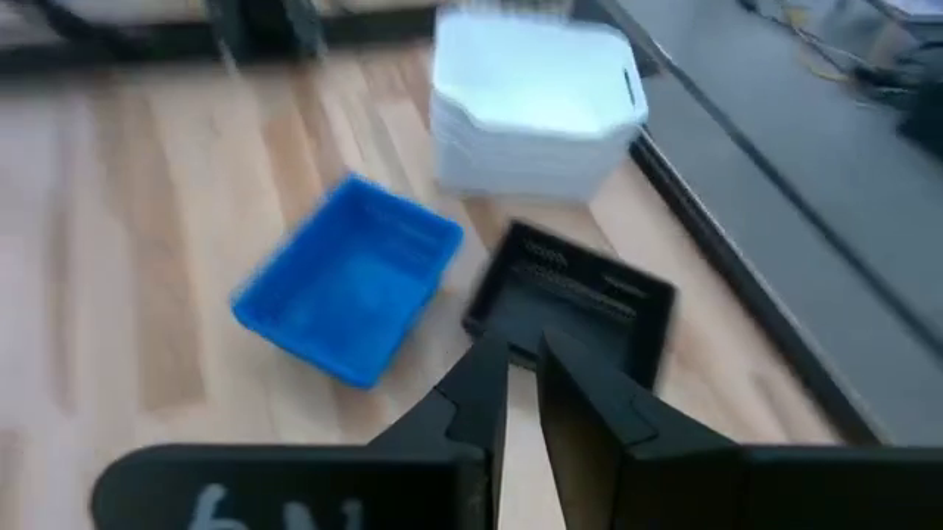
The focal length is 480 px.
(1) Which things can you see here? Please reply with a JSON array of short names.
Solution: ["blue bin", "black bin", "white container", "wooden table", "gripper jaws", "cables"]
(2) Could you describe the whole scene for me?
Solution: A robot gripper with dark jaws reaches over a wooden tabletop with a blue bin, a black bin and a white container on it. A grey surface lies beyond the table's dark edge on the right, with some cables near the top corner. The picture is somewhat blurry.
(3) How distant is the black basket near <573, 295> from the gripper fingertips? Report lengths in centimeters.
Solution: 36.3cm
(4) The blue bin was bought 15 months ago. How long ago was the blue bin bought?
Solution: 15 months ago
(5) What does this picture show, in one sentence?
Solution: It shows a blurry view past a dark gripper of a blue bin, a black bin and a white container on a wooden table.
